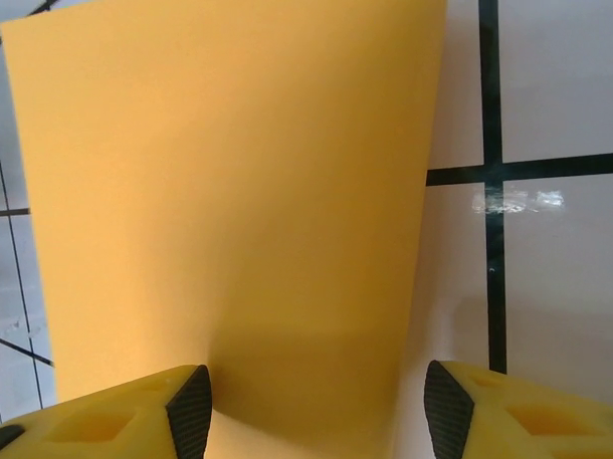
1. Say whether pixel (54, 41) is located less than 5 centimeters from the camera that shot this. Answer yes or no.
No
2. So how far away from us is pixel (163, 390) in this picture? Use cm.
7.6 centimeters, roughly.
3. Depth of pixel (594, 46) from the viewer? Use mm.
Roughly 77 millimeters.
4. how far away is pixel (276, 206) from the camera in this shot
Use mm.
It's roughly 87 millimeters from the lens.
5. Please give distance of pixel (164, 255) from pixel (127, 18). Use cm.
My estimate is 5.5 centimeters.
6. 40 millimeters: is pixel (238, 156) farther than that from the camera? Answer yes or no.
Yes
